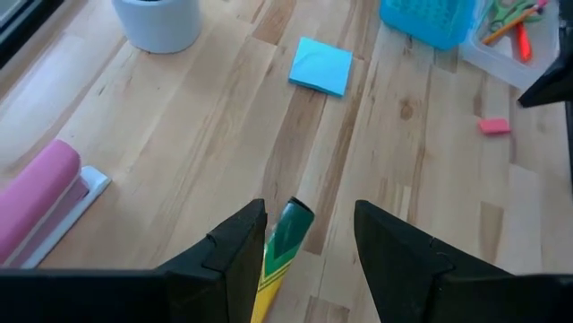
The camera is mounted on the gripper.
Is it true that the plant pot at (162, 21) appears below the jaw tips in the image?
no
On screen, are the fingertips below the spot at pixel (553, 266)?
no
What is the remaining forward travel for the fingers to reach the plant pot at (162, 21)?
~26.5 centimeters
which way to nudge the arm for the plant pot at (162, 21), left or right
left
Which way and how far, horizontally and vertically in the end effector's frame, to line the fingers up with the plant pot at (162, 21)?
left: 15.4 centimeters / up: 9.6 centimeters
